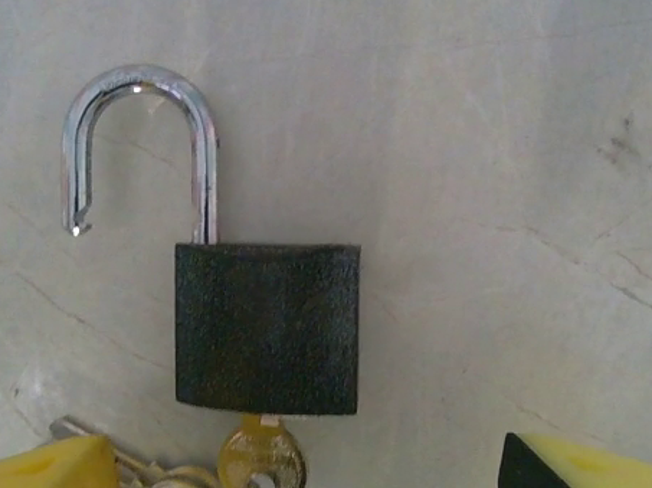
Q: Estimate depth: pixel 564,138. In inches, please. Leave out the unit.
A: 4.0
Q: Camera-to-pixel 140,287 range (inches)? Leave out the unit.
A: 4.1
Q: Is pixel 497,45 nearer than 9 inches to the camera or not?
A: Yes
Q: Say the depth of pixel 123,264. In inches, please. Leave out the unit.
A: 4.1
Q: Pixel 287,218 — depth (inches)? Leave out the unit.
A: 4.1
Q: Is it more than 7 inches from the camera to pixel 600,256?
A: No
